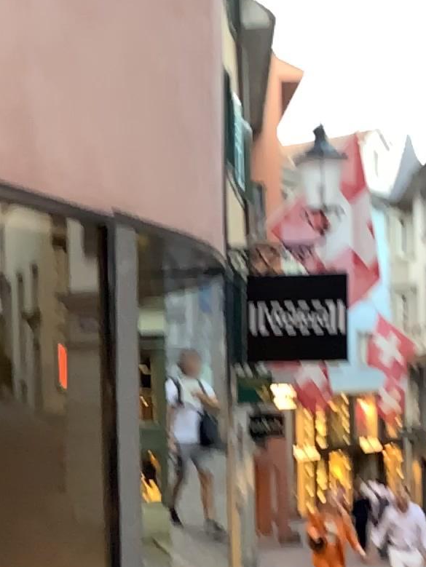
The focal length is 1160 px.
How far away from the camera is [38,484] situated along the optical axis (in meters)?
3.76

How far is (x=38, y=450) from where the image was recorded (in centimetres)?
377

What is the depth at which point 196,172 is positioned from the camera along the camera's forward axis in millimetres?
4513

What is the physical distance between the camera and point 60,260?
12.5ft

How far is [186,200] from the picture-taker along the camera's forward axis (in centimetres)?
438

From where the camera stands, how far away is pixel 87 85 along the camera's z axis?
3.74 meters
